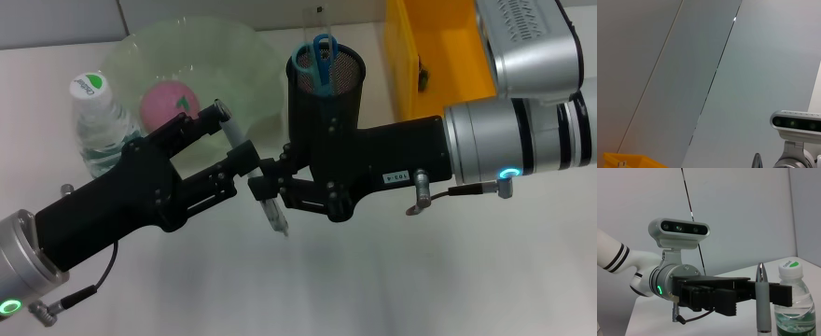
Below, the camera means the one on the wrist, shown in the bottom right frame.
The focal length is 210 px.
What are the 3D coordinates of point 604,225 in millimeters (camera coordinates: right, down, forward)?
(-350, -87, 701)

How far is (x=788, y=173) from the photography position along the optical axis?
0.714 m

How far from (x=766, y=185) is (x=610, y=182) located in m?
0.505

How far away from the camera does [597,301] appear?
0.726 meters

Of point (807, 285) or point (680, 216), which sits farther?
point (680, 216)

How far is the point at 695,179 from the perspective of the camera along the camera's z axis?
70.1 cm

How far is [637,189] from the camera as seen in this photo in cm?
68.6

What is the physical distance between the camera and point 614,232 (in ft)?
2.327

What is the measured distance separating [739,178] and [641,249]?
0.410 m

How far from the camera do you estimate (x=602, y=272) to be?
0.705 m

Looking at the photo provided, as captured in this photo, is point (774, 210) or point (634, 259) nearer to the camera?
point (634, 259)

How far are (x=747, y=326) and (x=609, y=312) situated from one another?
0.519 meters

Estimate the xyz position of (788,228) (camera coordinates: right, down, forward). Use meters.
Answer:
(0.276, -0.088, 0.765)

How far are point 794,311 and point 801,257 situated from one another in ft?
1.678

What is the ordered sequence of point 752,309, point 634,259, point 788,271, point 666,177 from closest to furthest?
1. point 788,271
2. point 634,259
3. point 752,309
4. point 666,177

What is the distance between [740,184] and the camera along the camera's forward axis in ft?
2.346

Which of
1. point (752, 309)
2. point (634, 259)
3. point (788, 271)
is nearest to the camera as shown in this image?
point (788, 271)

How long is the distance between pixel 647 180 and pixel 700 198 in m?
0.179

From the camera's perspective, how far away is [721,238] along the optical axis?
0.766 meters

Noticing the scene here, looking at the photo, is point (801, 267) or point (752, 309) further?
point (752, 309)

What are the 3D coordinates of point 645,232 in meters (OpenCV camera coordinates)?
(-0.221, -0.068, 0.718)

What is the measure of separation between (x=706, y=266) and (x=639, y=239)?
0.841 ft

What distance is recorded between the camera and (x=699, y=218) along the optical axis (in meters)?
0.740
